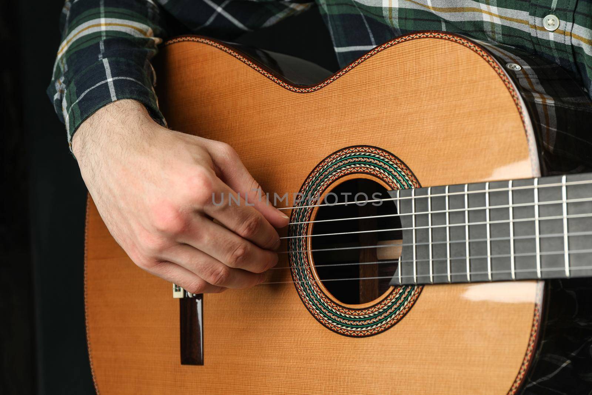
Tell me the distance between the camera and the fret wire at (537, 226).
1. 44.5 centimetres 2. 77.8 centimetres
1.
I want to know how far the guitar sound hole at (357, 242) is from the camera.
1. 84.0 centimetres 2. 121.2 centimetres 3. 40.3 centimetres 4. 58.2 centimetres
4.
Please report the distance between the lens and the point at (506, 243).
1. 24.9 centimetres 2. 45.6 centimetres 3. 7.5 centimetres 4. 13.7 centimetres
2.
